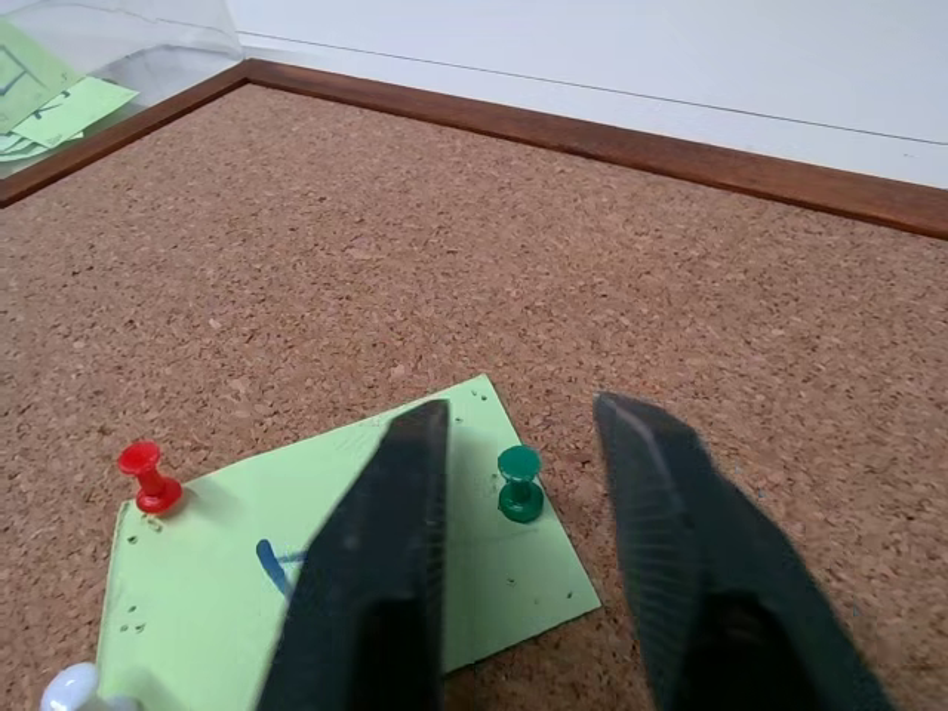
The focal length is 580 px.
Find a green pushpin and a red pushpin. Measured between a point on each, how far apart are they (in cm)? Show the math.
Green pushpin: pixel (519, 462), depth ≈ 9.1 cm
Red pushpin: pixel (159, 492), depth ≈ 10.4 cm
Offset across the image ≈ 6.4 cm
Depth offset = 10.4 - 9.1 = 1.3 cm
Total distance = √(offset across the image² + depth offset²) = √(6.4² + 1.3²) = 6.5 cm
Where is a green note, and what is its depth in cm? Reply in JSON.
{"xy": [34, 74], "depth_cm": 27.8}
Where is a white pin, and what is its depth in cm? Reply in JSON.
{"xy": [74, 689], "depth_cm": 7.6}
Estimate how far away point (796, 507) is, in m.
0.09
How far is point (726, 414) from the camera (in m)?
0.10
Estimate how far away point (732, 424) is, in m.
0.10
